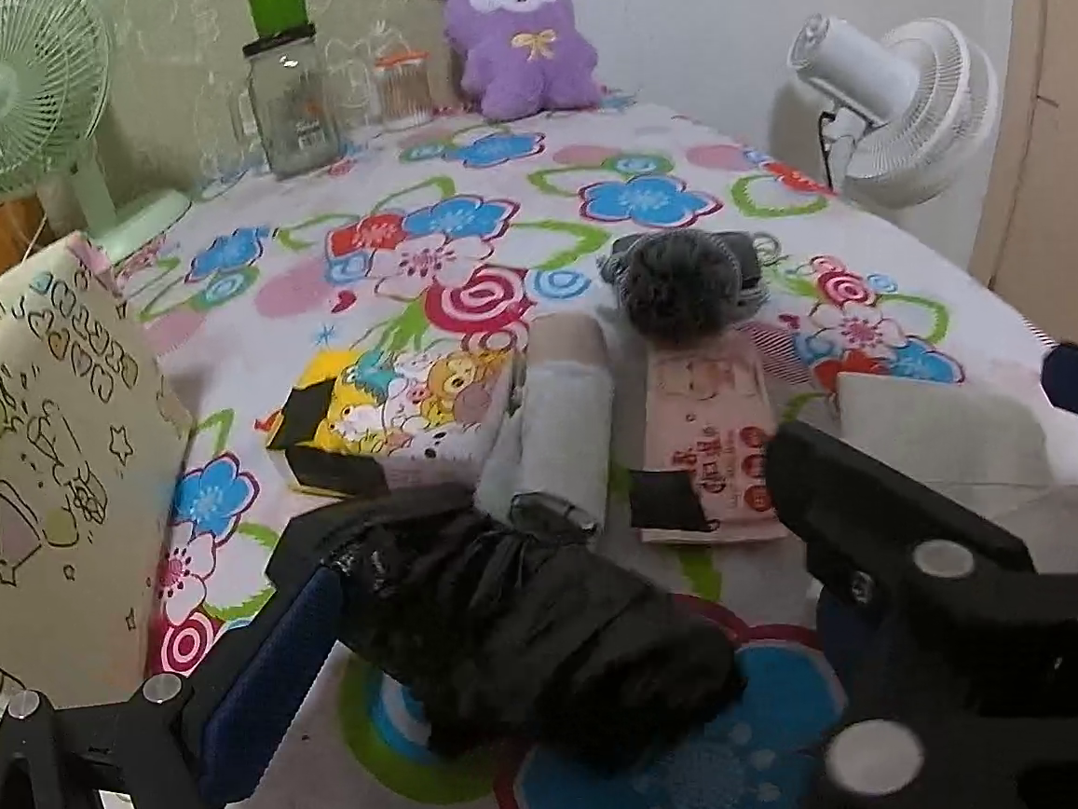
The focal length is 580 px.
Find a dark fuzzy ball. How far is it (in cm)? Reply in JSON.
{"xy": [678, 289], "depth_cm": 18.4}
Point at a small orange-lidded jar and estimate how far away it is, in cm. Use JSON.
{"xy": [403, 84], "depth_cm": 49.6}
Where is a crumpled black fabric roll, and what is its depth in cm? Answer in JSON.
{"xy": [552, 638], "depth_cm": 10.8}
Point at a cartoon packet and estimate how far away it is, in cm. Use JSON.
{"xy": [394, 419], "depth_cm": 16.3}
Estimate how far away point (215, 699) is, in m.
0.06
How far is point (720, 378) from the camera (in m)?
0.18
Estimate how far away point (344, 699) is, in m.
0.12
